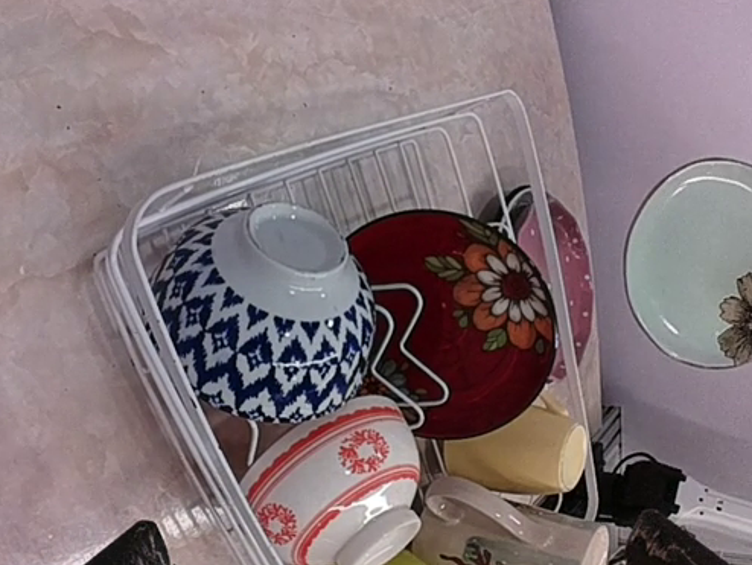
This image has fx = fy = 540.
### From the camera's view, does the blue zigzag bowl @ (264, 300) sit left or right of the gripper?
left

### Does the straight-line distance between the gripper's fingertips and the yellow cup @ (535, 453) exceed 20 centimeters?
yes

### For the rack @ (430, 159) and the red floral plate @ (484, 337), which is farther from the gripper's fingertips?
the rack

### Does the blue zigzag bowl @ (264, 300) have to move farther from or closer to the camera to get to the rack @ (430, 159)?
farther

